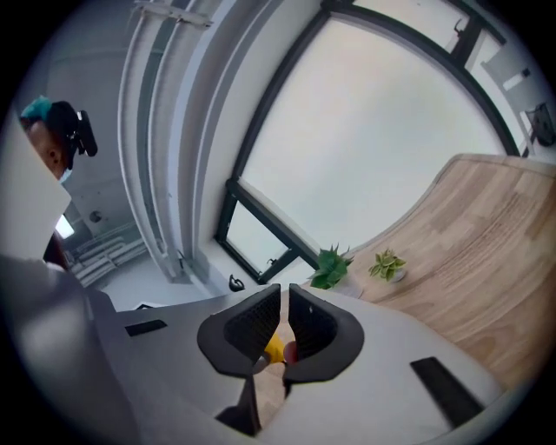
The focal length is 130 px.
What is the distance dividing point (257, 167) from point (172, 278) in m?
2.34

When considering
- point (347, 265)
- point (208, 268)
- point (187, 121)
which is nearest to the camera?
point (347, 265)

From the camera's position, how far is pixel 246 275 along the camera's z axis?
5.255 feet

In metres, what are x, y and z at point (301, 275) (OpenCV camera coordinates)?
(0.170, 0.534, 1.238)

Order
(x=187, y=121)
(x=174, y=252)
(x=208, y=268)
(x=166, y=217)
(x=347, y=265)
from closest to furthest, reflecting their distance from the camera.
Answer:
(x=347, y=265) < (x=187, y=121) < (x=166, y=217) < (x=174, y=252) < (x=208, y=268)

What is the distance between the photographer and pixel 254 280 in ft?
5.29

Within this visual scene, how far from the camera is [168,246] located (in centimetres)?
128.6

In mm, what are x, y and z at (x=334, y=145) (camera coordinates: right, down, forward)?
(310, -473, 713)

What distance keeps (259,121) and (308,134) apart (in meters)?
0.39

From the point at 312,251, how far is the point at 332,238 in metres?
0.20

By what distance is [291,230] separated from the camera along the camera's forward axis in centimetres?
110.5

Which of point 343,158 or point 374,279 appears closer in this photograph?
point 374,279

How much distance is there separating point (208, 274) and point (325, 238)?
1.86 metres

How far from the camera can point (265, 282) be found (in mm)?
1609

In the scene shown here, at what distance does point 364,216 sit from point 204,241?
176.8 cm

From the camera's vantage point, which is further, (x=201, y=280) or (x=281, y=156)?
(x=201, y=280)

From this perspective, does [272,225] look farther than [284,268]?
No

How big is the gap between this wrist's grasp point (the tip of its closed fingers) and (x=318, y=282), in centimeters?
27.7

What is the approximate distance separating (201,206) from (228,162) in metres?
0.46

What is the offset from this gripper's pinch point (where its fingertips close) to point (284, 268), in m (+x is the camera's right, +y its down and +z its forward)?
(0.005, 0.435, 1.209)

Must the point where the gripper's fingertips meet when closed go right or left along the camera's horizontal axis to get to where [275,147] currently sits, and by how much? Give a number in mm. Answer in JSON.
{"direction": "left", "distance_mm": 59}

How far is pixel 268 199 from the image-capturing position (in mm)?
1121

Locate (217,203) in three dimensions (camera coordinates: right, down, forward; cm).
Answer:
(-69.3, -18.9, 125.8)

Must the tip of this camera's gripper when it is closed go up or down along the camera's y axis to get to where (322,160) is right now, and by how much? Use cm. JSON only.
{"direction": "up", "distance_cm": 45.5}

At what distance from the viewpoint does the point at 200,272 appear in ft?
6.20

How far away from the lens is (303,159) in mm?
841

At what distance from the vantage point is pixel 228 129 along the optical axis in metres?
0.72
